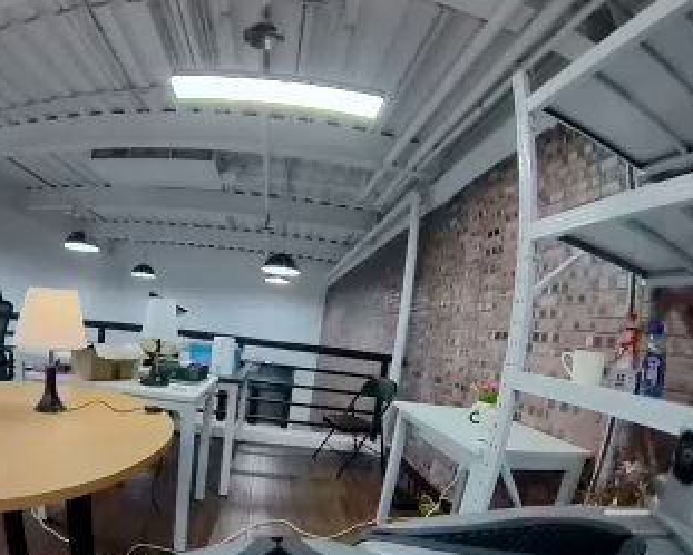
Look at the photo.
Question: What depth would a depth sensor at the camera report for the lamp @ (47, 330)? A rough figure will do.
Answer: Around 67cm.

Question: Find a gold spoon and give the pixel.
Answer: No gold spoon in view, so I can't say.

